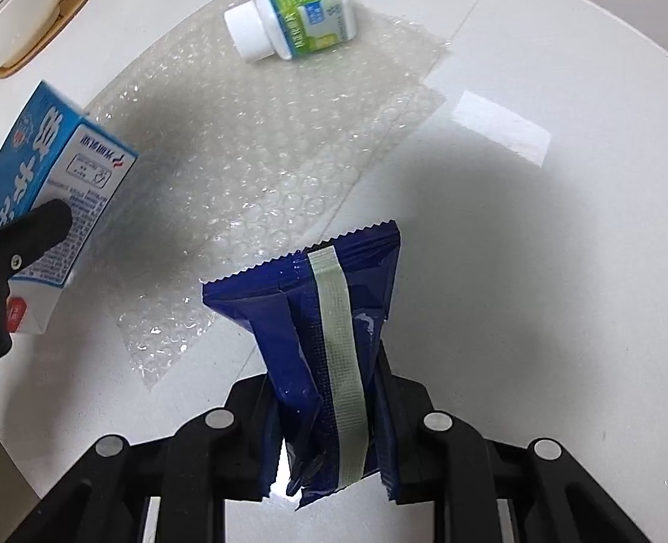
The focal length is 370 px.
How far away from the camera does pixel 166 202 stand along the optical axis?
18.4 centimetres

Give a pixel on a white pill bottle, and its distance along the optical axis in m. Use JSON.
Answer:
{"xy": [294, 21], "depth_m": 0.159}

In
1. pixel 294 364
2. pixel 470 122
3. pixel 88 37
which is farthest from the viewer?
pixel 88 37

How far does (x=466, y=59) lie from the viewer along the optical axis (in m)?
0.183

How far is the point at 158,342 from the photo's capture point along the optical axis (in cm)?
16.8

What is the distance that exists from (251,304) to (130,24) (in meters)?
0.312

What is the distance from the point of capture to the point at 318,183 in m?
0.175

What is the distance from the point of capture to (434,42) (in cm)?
18.8

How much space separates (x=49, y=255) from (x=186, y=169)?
8.9cm

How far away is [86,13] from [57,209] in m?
0.346

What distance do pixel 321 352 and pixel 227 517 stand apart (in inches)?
4.84

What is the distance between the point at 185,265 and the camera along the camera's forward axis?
0.175 m

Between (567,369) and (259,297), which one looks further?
(567,369)

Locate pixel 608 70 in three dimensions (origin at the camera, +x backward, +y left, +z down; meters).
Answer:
(-0.172, -0.193, -0.139)

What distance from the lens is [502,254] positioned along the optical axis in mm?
157

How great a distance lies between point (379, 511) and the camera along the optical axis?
13.9 cm

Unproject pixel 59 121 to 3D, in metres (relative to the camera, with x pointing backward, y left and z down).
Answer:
(-0.109, 0.113, -0.061)
